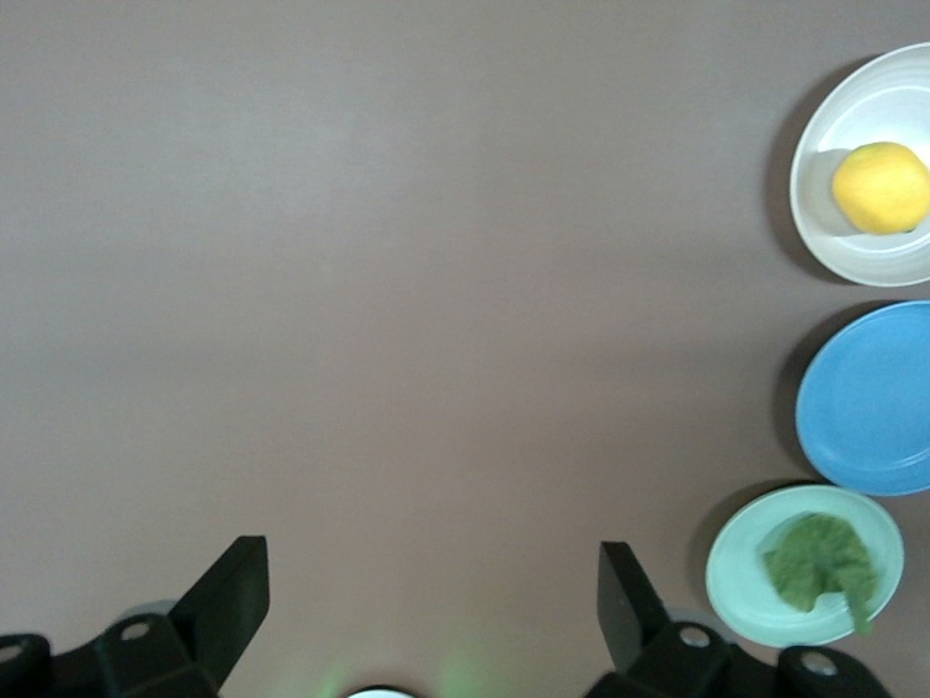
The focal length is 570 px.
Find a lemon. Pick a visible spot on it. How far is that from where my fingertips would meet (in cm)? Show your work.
Where the fingertips would meet: pixel (434, 568), depth ≈ 16.4 cm
Lemon: pixel (879, 181), depth ≈ 44.6 cm
Ahead = object depth − fingertip depth = 44.6 − 16.4 = 28.2 cm
Right of the fingertips ≈ 33.8 cm
Down from the fingertips ≈ -20.2 cm
Total distance = √(ahead² + right² + down²) = √(28.2² + 33.8² + (-20.2)²) = 48.4 cm
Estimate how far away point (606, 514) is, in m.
0.604
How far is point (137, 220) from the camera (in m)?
0.543
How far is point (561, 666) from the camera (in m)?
0.661
